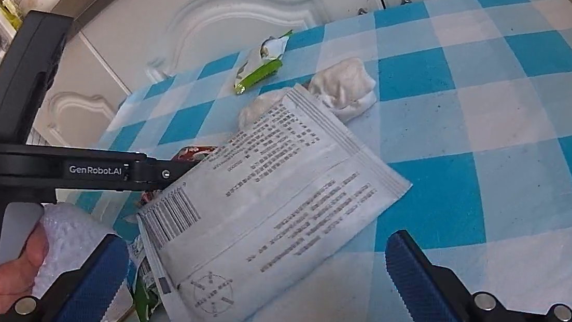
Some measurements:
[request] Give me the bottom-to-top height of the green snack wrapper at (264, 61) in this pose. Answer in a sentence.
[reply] It's 2.9 cm tall.
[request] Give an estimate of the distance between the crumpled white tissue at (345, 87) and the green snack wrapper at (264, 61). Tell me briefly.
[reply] roughly 11.6 cm
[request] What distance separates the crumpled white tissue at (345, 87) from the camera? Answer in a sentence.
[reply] Its depth is about 19.2 cm.
